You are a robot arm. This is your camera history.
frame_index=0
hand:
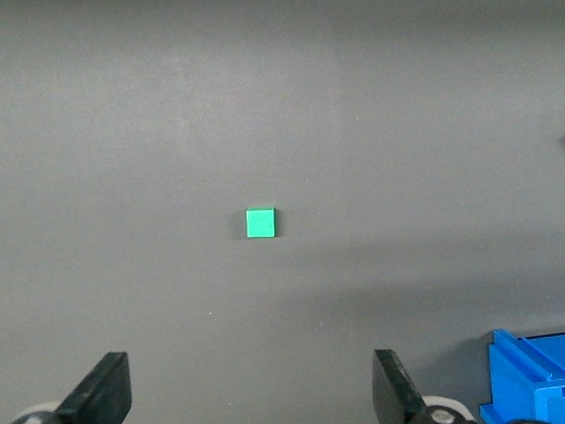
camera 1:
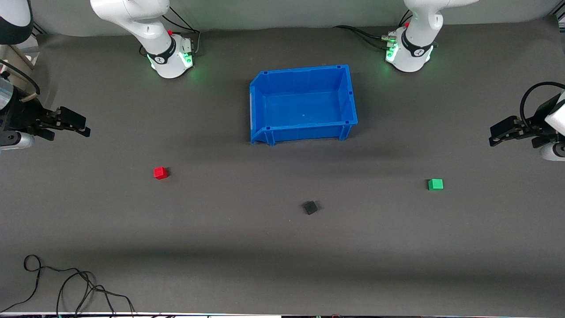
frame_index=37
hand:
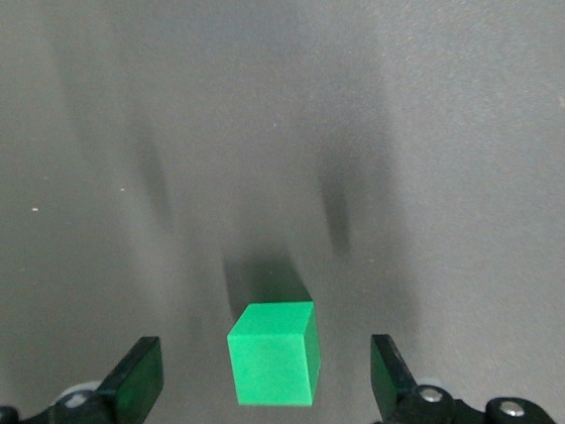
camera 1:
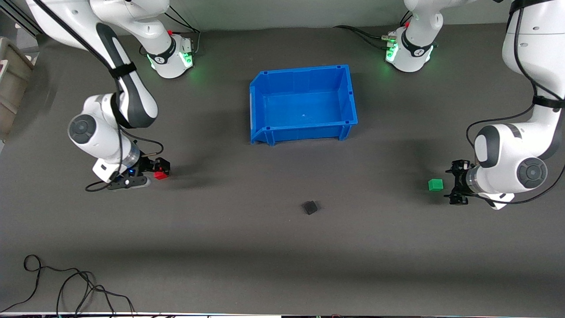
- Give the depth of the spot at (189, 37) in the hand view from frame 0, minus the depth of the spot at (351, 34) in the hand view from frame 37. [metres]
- 0.375 m
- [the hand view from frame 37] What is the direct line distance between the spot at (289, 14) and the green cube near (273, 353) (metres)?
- about 0.150 m
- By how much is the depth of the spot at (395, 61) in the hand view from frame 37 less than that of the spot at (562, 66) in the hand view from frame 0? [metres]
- 0.381 m
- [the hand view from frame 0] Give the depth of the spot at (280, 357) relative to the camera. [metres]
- about 0.605 m
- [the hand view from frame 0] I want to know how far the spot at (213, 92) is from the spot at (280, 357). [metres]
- about 0.386 m
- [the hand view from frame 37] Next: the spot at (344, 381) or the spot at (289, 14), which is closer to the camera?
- the spot at (289, 14)
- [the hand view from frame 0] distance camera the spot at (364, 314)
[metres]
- about 0.596 m
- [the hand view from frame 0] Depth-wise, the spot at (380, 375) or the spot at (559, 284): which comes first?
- the spot at (380, 375)
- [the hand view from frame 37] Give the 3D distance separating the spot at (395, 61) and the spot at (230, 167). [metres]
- about 0.090 m
